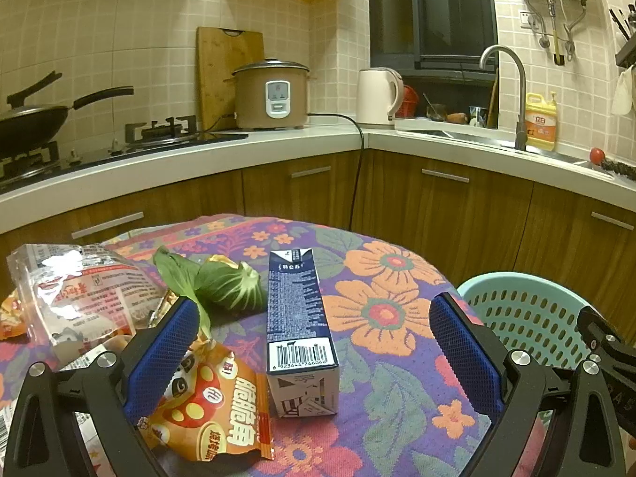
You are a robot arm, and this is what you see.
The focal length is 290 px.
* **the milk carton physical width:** 3.6 cm.
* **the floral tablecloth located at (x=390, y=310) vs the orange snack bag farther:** The floral tablecloth.
